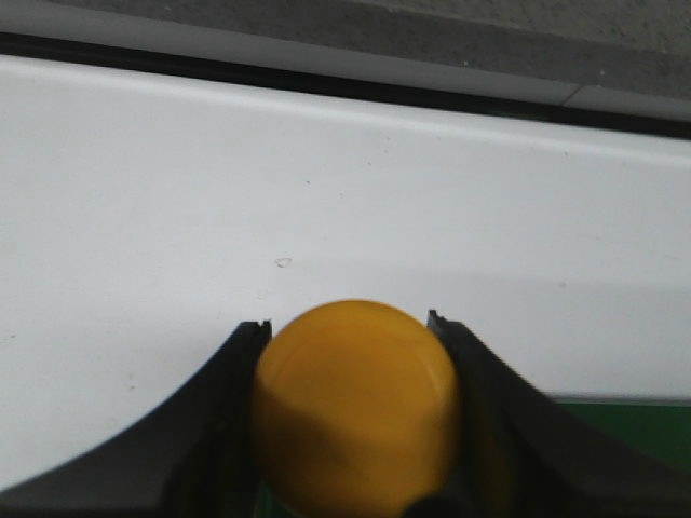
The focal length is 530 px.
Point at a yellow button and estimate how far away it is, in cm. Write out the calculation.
Location: (356, 398)
Opposite edges: (252, 409), (459, 409)
Size in the image = 459 - 252 = 207 px
Real size ≈ 3.8 cm
Depth = focal length · real size / size in the image = 530 · 3.8 / 207 = 9.7 cm
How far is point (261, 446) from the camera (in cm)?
9.7
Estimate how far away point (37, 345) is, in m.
0.290
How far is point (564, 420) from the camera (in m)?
0.079
